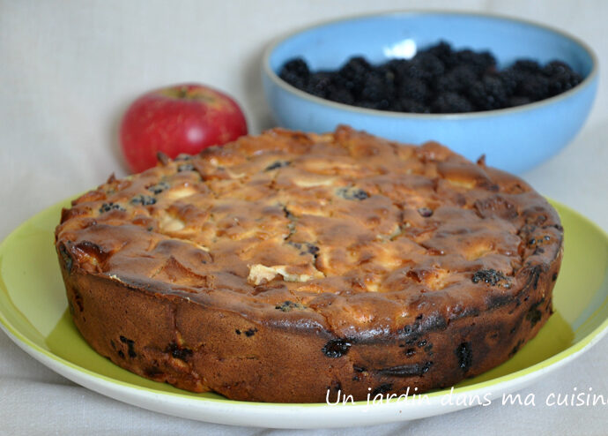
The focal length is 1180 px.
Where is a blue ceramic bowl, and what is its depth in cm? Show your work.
Pixel: (453, 131)
Edges: (263, 64), (593, 99)
Size in the image = sqrt((593 - 263)^2 + (99 - 64)^2) = 332 px
True size: about 19.1 cm
Distance from the camera = focal length * true size / size in the image = 1180 * 19.1 / 332 = 67.9 cm
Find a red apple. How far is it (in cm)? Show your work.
Pixel: (178, 124)
Edges: (120, 137), (240, 108)
Size in the image = sqrt((240 - 120)^2 + (137 - 108)^2) = 123 px
True size: about 7.3 cm
Distance from the camera = focal length * true size / size in the image = 1180 * 7.3 / 123 = 70.0 cm
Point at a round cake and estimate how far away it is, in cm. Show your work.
Pixel: (309, 267)
Edges: (63, 271), (559, 264)
Size in the image = sqrt((559 - 63)^2 + (271 - 264)^2) = 496 px
True size: about 21.4 cm
Distance from the camera = focal length * true size / size in the image = 1180 * 21.4 / 496 = 50.9 cm
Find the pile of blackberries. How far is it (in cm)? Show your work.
Pixel: (433, 81)
Edges: (282, 78), (581, 78)
Size in the image = 581 - 282 = 299 px
True size: about 17.4 cm
Distance from the camera = focal length * true size / size in the image = 1180 * 17.4 / 299 = 68.7 cm
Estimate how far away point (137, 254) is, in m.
0.511
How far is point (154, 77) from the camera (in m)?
0.779
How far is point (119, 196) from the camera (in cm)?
55.4
